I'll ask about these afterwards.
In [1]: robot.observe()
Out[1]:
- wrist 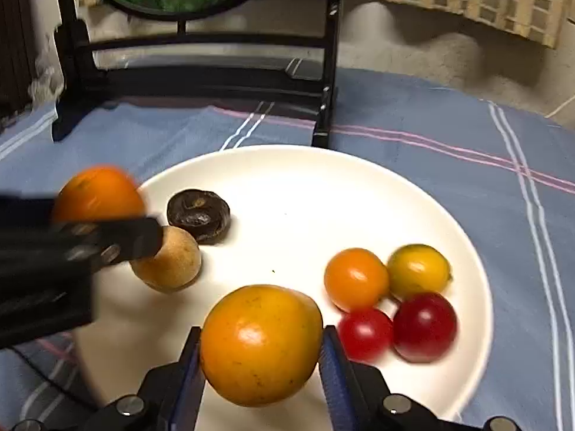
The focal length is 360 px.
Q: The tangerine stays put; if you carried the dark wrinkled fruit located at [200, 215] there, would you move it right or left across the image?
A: left
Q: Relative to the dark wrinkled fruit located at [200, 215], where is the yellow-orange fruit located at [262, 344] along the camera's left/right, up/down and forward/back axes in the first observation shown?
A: right: 1.7 inches, then down: 1.8 inches, then back: 6.0 inches
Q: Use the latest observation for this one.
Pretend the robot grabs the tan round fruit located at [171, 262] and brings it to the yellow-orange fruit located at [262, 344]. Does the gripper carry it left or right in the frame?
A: right
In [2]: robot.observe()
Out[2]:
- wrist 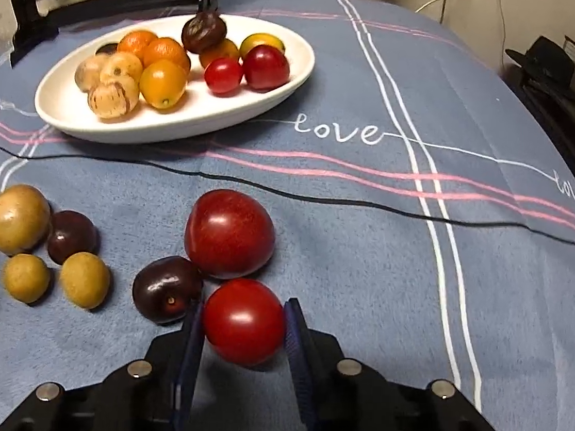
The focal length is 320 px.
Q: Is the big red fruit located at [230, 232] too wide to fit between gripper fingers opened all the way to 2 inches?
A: no
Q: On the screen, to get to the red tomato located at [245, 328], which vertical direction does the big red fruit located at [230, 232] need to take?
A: down
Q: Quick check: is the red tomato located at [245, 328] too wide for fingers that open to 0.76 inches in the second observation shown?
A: yes
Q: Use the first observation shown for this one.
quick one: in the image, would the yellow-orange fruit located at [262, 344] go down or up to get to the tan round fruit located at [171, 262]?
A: up
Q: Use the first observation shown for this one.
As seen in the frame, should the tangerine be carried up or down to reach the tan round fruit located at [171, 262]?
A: down
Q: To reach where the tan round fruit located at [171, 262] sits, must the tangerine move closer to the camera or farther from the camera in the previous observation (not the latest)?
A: farther
